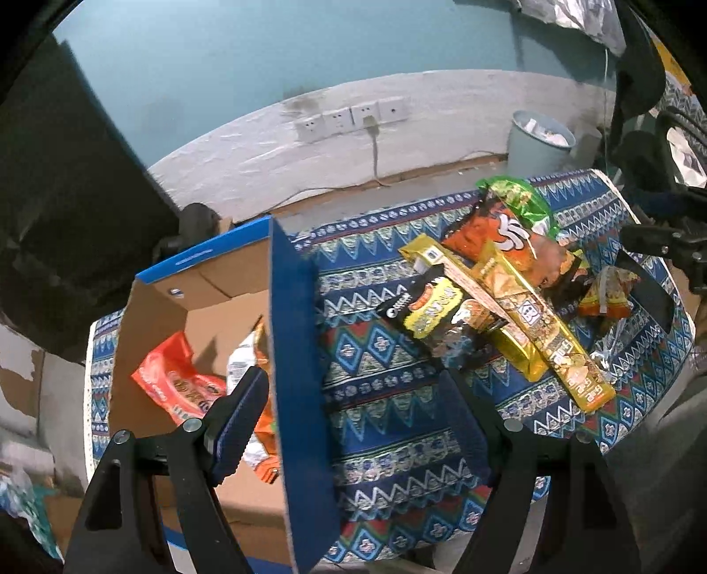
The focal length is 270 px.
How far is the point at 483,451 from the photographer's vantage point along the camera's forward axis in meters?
0.063

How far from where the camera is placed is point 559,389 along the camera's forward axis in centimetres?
22.5

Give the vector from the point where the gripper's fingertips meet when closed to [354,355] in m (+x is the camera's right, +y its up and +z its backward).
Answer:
(0.003, -0.024, -0.144)

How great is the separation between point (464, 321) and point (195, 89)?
2.724 feet

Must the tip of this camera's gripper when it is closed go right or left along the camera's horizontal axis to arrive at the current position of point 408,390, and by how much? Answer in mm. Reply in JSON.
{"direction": "right", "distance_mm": 57}

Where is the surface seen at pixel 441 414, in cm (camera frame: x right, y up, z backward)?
(8.9, -11.6, -24.2)

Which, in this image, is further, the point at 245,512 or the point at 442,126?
the point at 442,126

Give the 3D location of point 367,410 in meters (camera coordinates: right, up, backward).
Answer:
(0.015, -0.109, -0.246)

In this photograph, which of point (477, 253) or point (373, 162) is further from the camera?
point (373, 162)

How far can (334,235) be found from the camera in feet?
1.144

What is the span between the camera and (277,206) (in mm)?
929

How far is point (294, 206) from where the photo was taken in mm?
940

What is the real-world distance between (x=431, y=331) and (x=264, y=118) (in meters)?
0.742

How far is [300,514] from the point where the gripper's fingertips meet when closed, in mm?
114

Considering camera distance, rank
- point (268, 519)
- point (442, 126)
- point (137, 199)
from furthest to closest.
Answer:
1. point (442, 126)
2. point (137, 199)
3. point (268, 519)

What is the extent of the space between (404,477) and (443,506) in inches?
1.99

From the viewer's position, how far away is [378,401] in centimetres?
25.1

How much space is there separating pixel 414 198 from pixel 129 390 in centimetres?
93.1

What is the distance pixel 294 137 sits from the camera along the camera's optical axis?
711mm

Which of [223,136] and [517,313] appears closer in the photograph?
[517,313]

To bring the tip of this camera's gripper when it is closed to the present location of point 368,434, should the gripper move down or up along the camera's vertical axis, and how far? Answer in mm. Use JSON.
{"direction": "down", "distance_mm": 95}

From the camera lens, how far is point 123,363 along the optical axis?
0.754ft

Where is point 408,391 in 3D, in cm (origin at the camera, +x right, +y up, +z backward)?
(5.6, -9.4, -25.6)

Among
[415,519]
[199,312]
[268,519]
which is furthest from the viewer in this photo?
[199,312]

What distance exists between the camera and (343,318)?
0.969 feet

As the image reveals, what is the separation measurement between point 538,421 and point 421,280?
0.666 feet

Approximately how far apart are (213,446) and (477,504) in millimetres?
247
